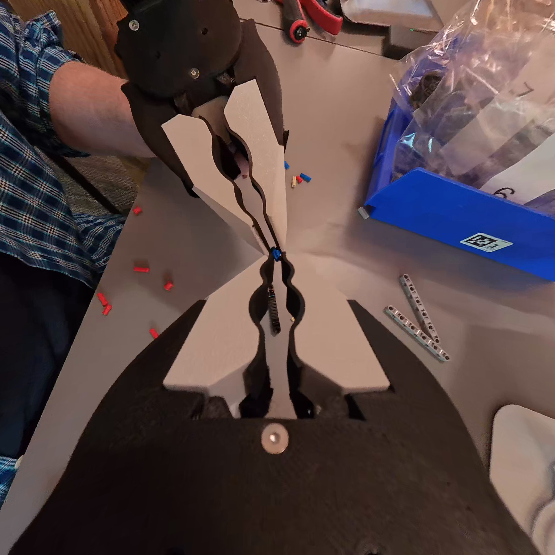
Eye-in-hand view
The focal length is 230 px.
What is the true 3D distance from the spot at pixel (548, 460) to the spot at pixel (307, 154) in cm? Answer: Roughly 45.0 cm.
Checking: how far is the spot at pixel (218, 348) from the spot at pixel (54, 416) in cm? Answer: Roughly 26.0 cm.
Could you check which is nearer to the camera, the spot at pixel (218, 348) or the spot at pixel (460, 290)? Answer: The spot at pixel (218, 348).
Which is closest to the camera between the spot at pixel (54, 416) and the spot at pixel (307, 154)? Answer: The spot at pixel (54, 416).
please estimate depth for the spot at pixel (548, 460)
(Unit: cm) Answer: Roughly 24.6 cm.
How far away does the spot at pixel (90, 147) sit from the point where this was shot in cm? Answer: Roughly 27.9 cm.
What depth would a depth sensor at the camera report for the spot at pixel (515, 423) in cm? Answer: Roughly 25.3 cm.
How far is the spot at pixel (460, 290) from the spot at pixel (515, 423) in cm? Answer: Roughly 15.1 cm.
